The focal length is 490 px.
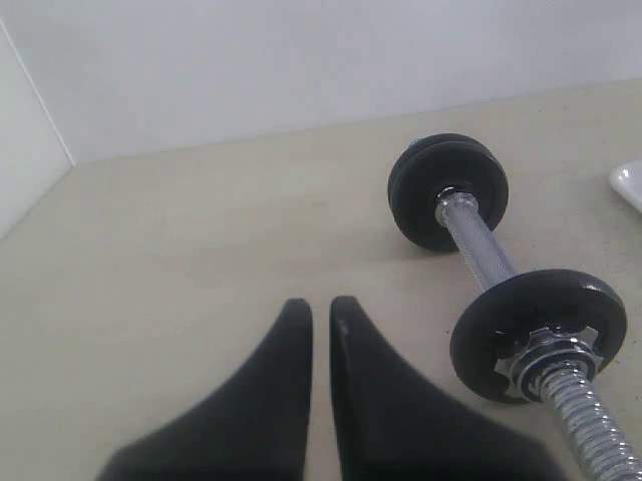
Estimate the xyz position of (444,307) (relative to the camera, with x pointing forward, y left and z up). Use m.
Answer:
(0.358, -0.091, -0.064)

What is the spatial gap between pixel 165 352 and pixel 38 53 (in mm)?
458

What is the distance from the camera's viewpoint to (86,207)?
0.599m

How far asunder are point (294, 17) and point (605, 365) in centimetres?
49.7

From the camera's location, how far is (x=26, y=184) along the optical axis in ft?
2.031

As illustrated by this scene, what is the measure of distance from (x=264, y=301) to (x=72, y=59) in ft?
1.434

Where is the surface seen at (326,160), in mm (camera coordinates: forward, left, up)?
(597, -9, 70)

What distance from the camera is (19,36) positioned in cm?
60.5

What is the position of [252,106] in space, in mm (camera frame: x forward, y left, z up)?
(665, 90, 150)

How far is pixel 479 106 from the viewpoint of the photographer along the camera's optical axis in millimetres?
646

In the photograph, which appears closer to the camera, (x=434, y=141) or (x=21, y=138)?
(x=434, y=141)

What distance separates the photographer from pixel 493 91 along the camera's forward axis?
2.106 ft

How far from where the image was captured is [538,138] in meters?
0.543

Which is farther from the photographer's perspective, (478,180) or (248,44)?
(248,44)

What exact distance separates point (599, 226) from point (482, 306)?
21.2 cm

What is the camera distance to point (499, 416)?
0.279 metres

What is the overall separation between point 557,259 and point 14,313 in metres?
0.457

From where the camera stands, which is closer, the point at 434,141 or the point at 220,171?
the point at 434,141

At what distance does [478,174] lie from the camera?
382 mm

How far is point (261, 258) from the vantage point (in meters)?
0.449

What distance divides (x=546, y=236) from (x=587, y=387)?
194mm

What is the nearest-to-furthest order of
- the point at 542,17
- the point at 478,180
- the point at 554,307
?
1. the point at 554,307
2. the point at 478,180
3. the point at 542,17

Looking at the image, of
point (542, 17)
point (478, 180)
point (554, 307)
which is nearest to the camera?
point (554, 307)
